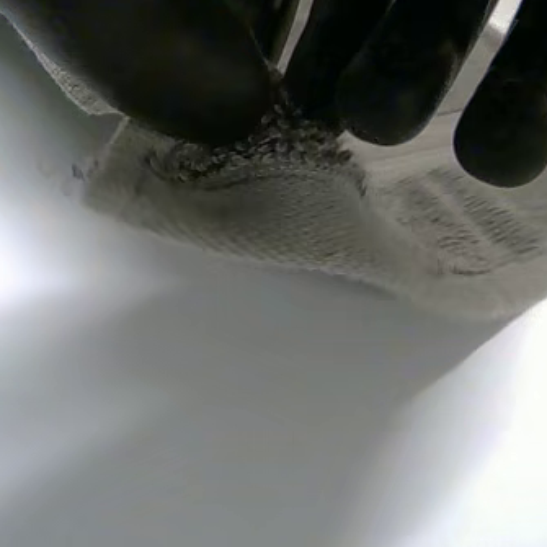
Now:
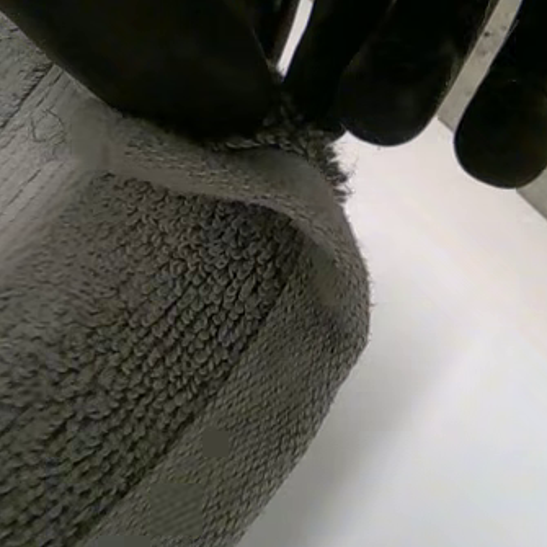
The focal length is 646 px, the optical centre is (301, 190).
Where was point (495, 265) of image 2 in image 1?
out of view
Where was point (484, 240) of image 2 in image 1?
out of view
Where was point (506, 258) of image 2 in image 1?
out of view
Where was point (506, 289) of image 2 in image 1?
out of view
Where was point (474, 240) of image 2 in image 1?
out of view
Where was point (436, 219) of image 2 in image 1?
out of view
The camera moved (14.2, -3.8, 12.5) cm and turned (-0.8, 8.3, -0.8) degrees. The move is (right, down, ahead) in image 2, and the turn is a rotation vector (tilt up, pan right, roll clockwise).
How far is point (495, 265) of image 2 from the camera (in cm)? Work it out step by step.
Match in image 1: out of view, so can't triangulate
Depth ≈ 40.2 cm
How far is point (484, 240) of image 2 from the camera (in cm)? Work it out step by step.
Match in image 1: out of view, so can't triangulate
Depth ≈ 42.0 cm
